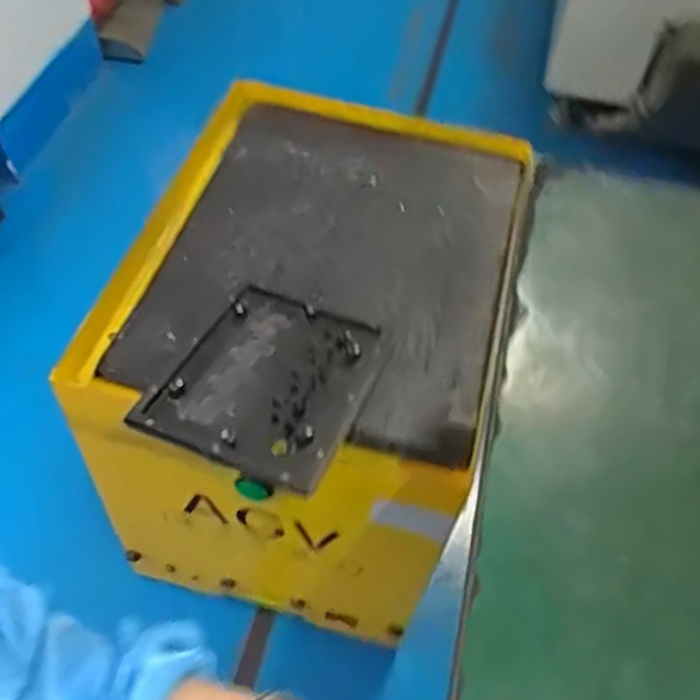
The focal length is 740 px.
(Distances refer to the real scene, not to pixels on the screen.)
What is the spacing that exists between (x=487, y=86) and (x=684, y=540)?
168.5 cm

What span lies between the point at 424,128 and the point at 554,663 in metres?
0.77

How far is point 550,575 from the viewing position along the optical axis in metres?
0.46

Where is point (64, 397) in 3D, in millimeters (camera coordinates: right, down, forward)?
(-294, 49, 762)

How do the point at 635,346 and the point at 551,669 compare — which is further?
the point at 635,346

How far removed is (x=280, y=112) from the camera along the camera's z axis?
40.45 inches

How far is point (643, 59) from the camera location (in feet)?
5.54

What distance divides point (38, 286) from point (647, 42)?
145.0 cm

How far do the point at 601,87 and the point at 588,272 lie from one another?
137.4 cm

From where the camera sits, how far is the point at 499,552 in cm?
46.2

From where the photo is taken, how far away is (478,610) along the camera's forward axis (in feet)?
1.44

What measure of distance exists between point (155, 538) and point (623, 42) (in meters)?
1.46

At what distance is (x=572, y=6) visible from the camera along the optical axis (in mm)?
1687

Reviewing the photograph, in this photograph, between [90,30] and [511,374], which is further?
[90,30]

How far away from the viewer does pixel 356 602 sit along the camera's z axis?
108.5cm

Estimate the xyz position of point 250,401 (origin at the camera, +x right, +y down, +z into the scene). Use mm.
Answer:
(-100, 51, 744)

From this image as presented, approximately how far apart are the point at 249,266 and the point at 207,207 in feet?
0.42

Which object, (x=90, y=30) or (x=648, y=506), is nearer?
(x=648, y=506)

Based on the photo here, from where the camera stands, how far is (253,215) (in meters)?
0.95

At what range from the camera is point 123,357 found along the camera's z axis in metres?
0.80

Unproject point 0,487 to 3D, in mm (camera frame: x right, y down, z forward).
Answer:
(-677, 267, 1434)

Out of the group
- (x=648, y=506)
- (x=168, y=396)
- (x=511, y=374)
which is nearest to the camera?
(x=648, y=506)

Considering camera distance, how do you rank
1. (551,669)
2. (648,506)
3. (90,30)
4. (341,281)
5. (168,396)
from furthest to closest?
(90,30)
(341,281)
(168,396)
(648,506)
(551,669)
